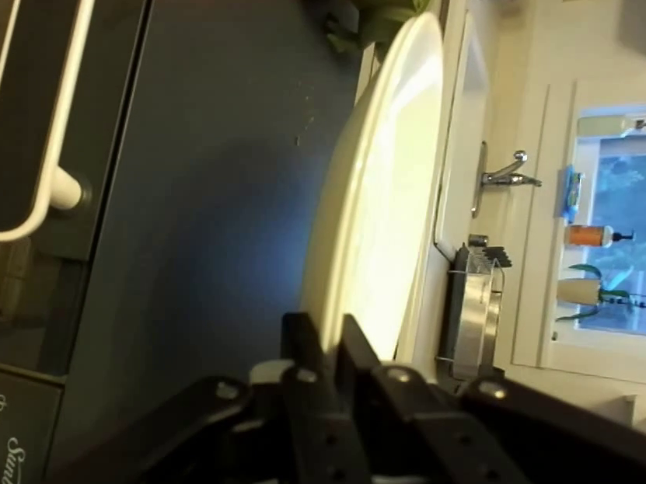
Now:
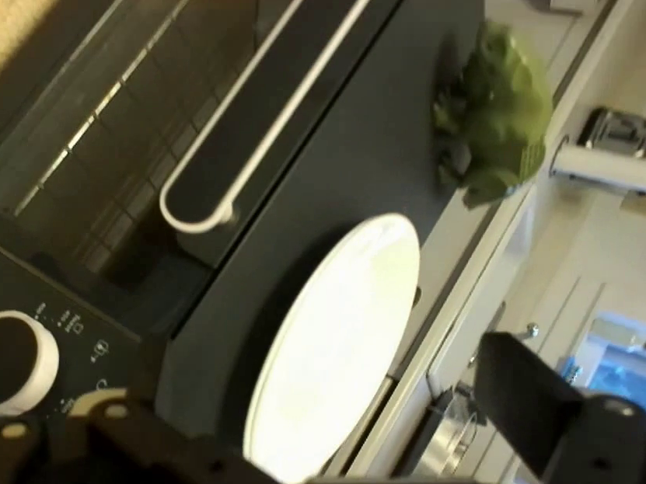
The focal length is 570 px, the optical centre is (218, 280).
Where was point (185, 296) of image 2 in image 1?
[67, 306]
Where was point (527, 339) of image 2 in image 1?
[519, 167]
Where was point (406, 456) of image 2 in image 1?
[447, 322]
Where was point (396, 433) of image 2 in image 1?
[427, 310]
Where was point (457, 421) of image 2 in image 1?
[481, 273]
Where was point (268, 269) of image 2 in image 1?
[159, 232]
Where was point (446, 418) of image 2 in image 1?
[469, 274]
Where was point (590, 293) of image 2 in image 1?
[565, 97]
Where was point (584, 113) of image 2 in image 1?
out of view
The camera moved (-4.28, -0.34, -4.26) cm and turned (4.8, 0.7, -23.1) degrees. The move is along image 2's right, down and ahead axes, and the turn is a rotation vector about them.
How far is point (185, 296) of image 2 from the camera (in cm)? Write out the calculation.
Match in image 1: (67, 306)
Lens distortion: small
Corrected for the turn = (67, 306) rotated by (-4.8, -0.7, 23.1) degrees = (52, 290)
Shift in x = 52 - 185 = -133 px
Pixels from centre = 52 - 218 = -166 px
Depth = (focal length * move right - pixels from centre * move ahead) / shift = (570 * (-4.28) - (-166) * (-4.26)) / (-133) = (-2439.6 - 707.16) / (-133) = -3146.76 / (-133) = 23.7 cm
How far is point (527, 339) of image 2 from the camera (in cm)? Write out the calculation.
Match in image 1: (519, 167)
Lens distortion: small
Corrected for the turn = (519, 167) rotated by (-4.8, -0.7, 23.1) degrees = (520, 339)
Shift in x = 520 - 527 = -7 px, too small to triangulate
Estimated depth: about 187.4 cm
